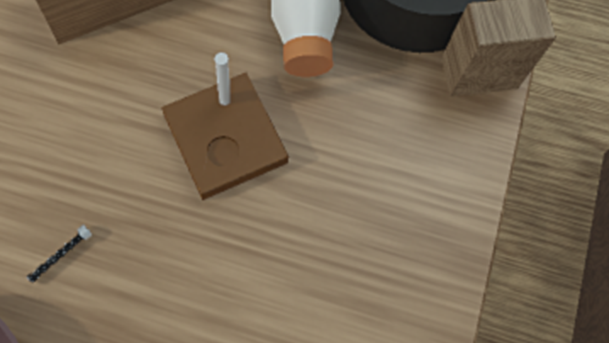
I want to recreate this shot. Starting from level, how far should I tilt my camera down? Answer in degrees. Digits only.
71
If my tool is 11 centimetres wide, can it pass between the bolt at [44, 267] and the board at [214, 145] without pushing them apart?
No.
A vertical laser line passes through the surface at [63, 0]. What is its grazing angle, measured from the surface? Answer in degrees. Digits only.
0
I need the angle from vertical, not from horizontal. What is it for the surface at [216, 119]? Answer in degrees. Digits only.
90
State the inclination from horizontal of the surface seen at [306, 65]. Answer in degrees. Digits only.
90
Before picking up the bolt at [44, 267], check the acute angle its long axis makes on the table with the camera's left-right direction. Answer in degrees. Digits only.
44
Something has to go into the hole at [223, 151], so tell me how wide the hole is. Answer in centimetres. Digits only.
2
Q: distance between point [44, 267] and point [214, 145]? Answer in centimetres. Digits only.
12
